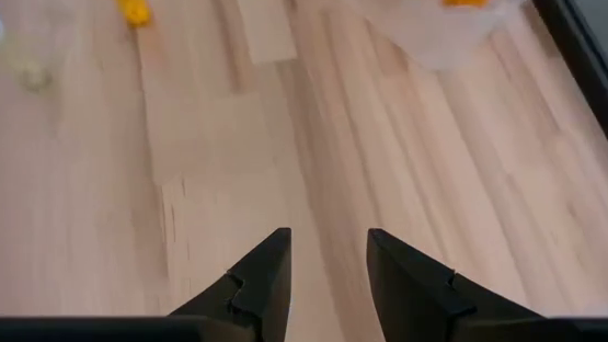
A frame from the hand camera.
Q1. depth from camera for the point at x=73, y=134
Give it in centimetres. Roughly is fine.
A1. roughly 28 centimetres

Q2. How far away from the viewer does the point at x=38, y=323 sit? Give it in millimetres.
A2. roughly 34 millimetres

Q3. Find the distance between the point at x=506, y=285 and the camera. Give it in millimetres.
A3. roughly 264 millimetres

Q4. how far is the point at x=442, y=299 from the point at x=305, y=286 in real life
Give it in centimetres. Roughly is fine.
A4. roughly 20 centimetres

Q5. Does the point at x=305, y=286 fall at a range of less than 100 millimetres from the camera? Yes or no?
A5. no

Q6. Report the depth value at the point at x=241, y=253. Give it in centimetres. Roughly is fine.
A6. roughly 26 centimetres

